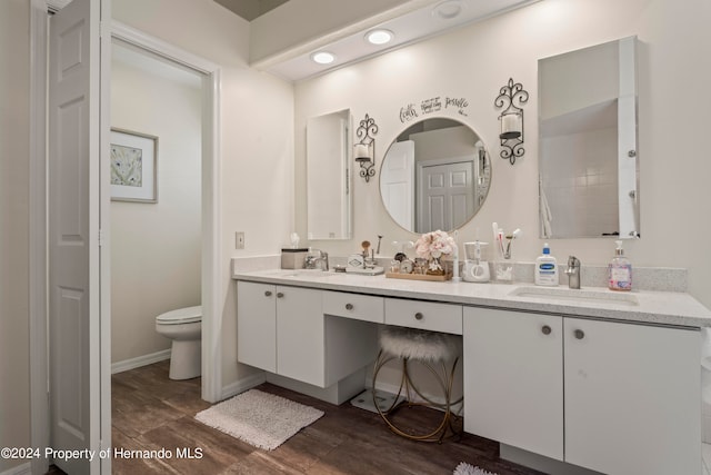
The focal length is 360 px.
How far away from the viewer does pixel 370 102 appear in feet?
8.49

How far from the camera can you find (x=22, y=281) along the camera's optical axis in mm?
1628

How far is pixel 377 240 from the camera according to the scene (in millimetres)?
2559

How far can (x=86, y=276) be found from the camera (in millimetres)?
1438

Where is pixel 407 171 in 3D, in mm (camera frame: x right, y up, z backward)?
(348, 442, -2420)

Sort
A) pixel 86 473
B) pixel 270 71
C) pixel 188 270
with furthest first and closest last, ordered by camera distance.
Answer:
pixel 188 270 > pixel 270 71 > pixel 86 473

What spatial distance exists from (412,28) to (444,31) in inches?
8.2

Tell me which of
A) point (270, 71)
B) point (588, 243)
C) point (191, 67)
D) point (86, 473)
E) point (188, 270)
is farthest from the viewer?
point (188, 270)

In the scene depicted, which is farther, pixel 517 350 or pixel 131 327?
pixel 131 327

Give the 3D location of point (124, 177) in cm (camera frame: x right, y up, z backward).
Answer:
(-195, 51, -304)

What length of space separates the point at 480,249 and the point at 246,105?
1928 millimetres

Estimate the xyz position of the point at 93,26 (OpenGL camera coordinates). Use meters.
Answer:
(-1.04, 0.84, -1.43)

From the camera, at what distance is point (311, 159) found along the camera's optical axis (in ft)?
9.50

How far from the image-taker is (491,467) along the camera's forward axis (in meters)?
1.67

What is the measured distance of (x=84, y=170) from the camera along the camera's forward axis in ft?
4.79

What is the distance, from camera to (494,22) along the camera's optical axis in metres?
2.08

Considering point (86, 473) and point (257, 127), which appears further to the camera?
point (257, 127)

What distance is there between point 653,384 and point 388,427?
130 cm

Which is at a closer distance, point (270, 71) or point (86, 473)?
point (86, 473)

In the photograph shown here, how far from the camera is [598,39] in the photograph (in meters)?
1.81

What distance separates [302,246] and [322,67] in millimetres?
1400

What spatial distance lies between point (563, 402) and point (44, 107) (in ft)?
8.51

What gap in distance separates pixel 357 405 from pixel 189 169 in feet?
8.81
